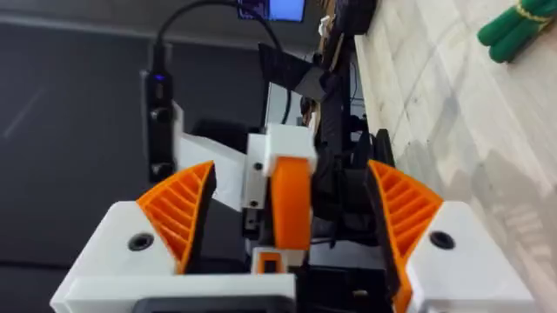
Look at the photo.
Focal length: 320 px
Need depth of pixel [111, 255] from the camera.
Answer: 110 mm.
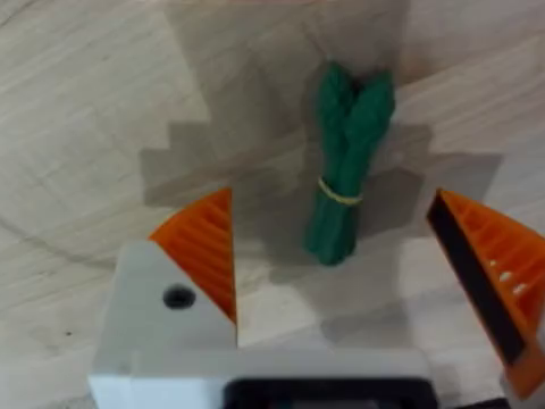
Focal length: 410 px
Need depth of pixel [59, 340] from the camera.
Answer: 246 mm.
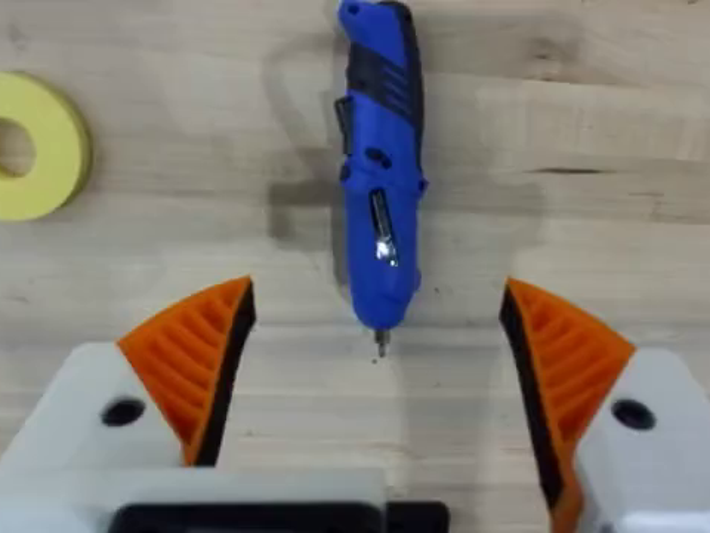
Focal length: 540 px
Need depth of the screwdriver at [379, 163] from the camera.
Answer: 332 mm.
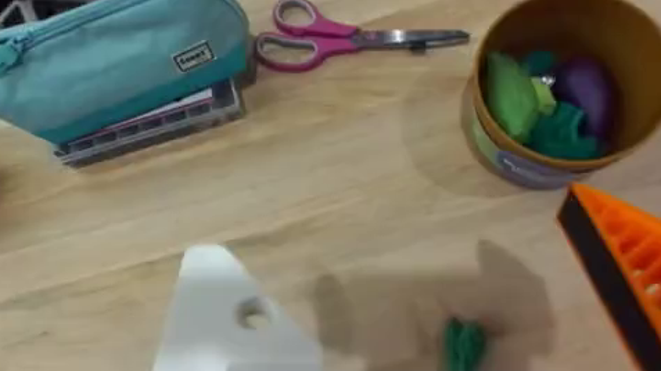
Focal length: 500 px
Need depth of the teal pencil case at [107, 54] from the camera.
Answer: 442 mm.
